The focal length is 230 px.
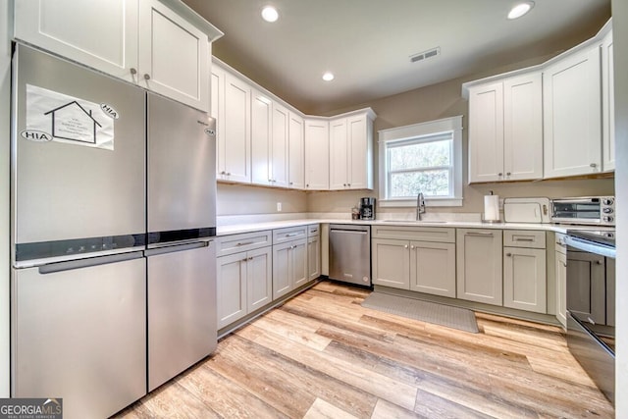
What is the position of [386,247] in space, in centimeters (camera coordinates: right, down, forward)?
(91, 48, 286)

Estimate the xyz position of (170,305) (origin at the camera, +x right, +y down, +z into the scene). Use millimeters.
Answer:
(-896, 600, 1414)

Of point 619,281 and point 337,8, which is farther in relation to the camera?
point 337,8

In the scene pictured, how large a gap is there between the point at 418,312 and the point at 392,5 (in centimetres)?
287

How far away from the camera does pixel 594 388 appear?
4.47ft

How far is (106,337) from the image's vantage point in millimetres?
1144

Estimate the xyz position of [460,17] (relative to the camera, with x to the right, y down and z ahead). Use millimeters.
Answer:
(1324, -1736, 2047)

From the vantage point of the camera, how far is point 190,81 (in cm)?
160

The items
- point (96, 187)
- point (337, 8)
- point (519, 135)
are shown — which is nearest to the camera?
point (96, 187)

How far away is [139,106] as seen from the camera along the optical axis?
127 cm

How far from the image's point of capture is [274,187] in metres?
3.20

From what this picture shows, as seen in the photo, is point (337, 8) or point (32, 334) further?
point (337, 8)

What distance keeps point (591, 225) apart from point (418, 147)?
1.92 metres

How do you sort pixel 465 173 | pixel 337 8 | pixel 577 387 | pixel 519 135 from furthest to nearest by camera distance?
1. pixel 465 173
2. pixel 519 135
3. pixel 337 8
4. pixel 577 387

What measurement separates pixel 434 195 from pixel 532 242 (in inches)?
48.1

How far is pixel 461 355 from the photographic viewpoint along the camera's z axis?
167 cm

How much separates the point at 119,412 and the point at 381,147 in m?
3.74

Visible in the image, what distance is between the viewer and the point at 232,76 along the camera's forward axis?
90.1 inches

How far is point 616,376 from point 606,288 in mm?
641

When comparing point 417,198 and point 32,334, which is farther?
point 417,198

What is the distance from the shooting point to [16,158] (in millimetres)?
917

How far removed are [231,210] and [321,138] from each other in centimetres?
182

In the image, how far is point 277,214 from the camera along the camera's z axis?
3396 mm
